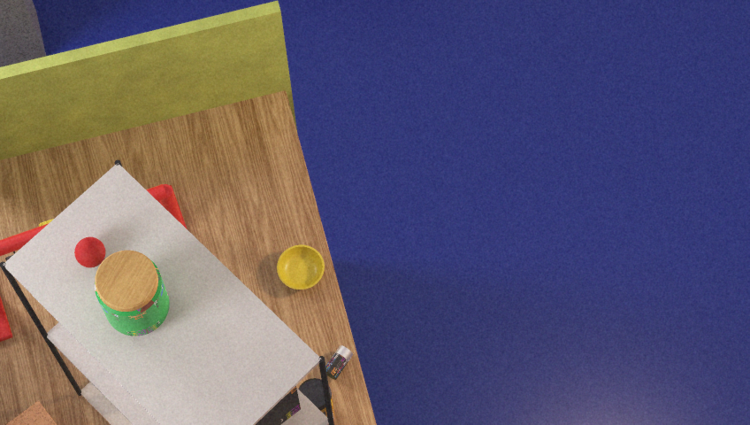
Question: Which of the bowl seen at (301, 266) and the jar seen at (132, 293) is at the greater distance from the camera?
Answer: bowl

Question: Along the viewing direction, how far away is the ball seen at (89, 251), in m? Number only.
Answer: 2.34

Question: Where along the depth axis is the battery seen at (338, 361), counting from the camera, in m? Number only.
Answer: 2.92

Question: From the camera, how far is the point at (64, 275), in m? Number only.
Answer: 2.37

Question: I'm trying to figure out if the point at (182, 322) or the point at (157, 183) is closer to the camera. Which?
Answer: point at (182, 322)

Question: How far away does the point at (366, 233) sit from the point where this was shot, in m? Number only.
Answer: 3.98

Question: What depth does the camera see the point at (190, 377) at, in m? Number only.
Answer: 2.32

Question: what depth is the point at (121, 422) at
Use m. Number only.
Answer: 2.91

